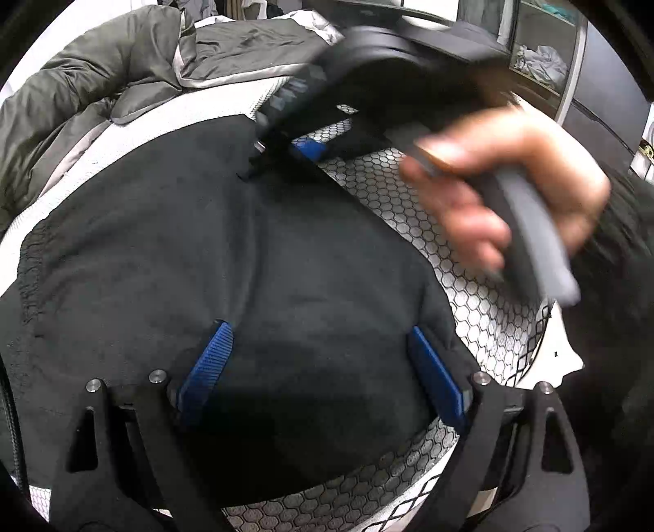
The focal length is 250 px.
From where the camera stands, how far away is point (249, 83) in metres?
0.453

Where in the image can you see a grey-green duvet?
[102,82]

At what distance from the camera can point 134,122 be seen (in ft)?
1.371

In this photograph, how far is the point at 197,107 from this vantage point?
0.395 m

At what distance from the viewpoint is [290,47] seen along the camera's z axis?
20.04 inches

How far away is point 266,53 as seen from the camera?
49.3 cm

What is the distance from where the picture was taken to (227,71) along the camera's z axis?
475mm

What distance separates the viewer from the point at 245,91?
0.424 metres
